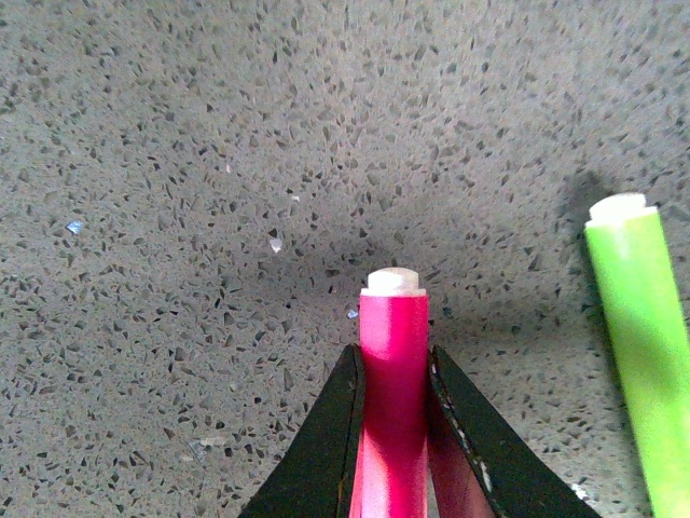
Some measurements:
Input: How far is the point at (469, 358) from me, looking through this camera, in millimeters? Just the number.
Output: 106
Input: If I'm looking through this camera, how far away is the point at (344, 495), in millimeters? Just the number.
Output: 63
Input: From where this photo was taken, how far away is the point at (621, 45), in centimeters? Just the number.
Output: 10.8
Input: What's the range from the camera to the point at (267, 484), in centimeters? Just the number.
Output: 6.0
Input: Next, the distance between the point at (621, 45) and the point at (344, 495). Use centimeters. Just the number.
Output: 12.3
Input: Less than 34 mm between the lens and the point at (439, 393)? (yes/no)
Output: no
